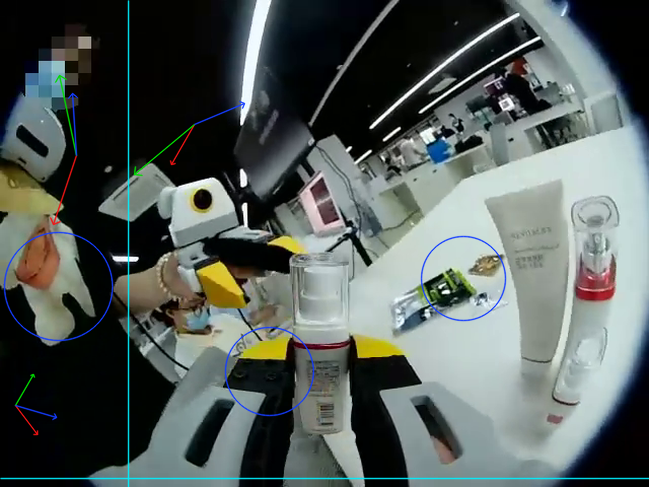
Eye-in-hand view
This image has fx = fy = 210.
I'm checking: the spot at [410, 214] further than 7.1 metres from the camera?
no

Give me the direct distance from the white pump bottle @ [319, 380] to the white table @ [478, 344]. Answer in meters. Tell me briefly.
Somewhere around 0.23 metres.

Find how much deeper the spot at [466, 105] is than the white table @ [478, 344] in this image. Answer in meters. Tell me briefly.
It's 3.19 metres farther away.

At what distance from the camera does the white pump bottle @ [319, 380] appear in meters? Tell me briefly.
I'd estimate 0.09 metres.

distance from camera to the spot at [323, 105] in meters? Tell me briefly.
Its depth is about 3.39 metres.

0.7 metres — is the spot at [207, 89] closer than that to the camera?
no

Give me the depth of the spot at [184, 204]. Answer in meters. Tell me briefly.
Approximately 0.19 metres.

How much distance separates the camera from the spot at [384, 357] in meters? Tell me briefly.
0.08 metres, roughly.

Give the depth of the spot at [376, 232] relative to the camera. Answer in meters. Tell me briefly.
4.06 metres from the camera.

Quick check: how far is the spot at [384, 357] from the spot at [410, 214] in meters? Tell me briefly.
approx 4.01 metres

